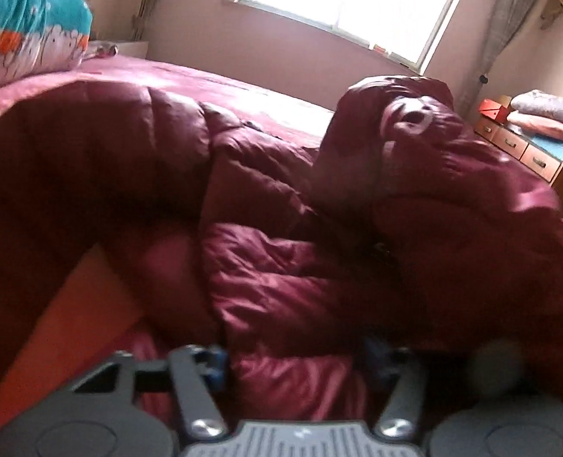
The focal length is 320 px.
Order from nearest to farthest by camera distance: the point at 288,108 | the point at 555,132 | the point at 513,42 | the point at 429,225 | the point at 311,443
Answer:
the point at 311,443
the point at 429,225
the point at 288,108
the point at 555,132
the point at 513,42

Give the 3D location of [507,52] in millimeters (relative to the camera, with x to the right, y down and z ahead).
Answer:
(1533, -1294, 1613)

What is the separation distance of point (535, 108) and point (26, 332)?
1.855 m

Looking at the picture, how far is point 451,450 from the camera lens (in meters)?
0.044

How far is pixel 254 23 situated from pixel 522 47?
1868 millimetres

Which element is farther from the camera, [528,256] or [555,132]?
[555,132]

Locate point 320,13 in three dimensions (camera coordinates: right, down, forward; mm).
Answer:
(232, -1436, 1805)

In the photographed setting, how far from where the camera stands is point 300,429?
0.186 ft

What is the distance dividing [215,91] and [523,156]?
1.467 metres

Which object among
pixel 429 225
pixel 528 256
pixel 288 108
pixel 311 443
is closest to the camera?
pixel 311 443

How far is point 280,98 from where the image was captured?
0.871 meters

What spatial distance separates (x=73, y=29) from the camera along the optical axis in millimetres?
642

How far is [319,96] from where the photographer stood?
201.3cm

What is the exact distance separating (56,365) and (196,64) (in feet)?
7.173

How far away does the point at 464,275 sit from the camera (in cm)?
9.1

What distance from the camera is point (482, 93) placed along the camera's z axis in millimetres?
1784

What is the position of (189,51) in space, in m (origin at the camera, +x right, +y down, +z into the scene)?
(-0.618, -1.184, 1.874)

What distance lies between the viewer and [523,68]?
161.1cm

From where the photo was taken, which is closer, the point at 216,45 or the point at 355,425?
the point at 355,425

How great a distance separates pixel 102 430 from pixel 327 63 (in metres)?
2.193

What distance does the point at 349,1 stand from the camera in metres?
1.746

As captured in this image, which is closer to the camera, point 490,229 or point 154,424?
point 154,424
